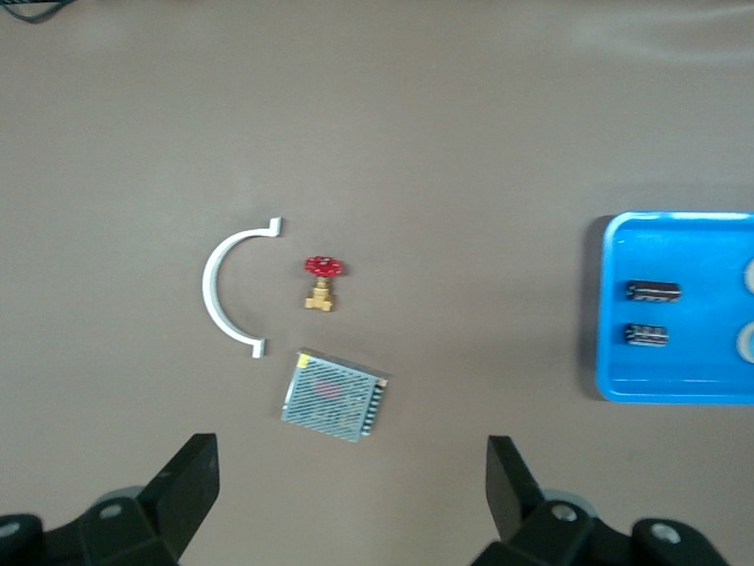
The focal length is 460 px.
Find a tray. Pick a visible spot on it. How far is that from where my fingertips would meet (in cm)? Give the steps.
Where the fingertips would meet: at (352, 460), depth ≈ 16.4 cm
Tray: at (695, 250), depth ≈ 63.9 cm
Forward = object depth − fingertip depth = 63.9 − 16.4 = 47.5 cm
Right of the fingertips ≈ 45.5 cm
Down from the fingertips ≈ -11.5 cm
Distance = √(forward² + right² + down²) = √(47.5² + 45.5² + (-11.5)²) = 66.8 cm
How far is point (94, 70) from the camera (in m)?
0.638
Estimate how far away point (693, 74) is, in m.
0.621
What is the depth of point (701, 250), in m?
0.639
